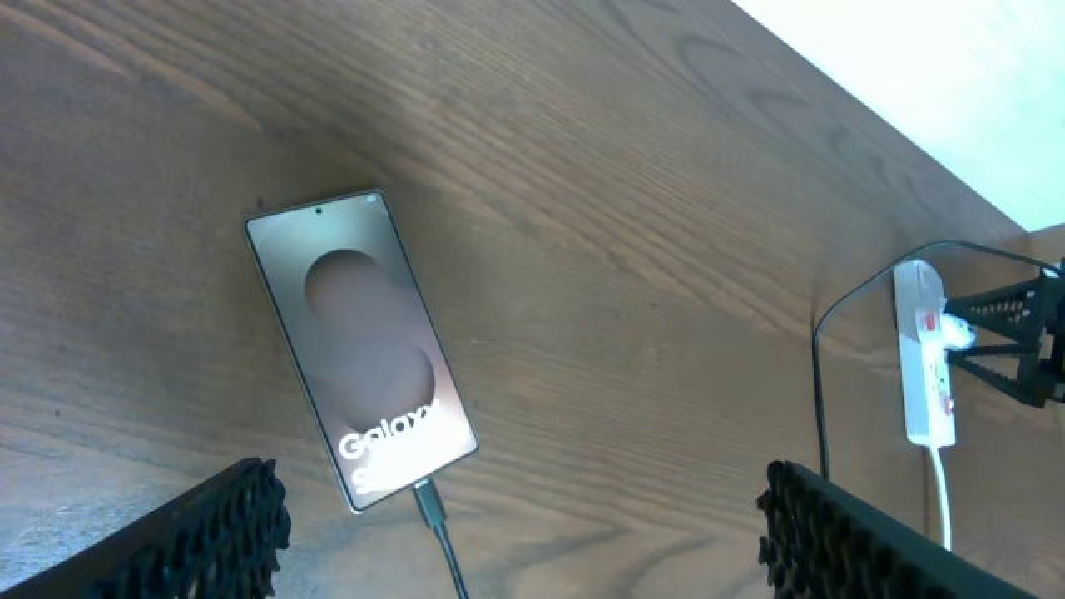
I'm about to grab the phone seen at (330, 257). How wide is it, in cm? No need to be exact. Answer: 7cm
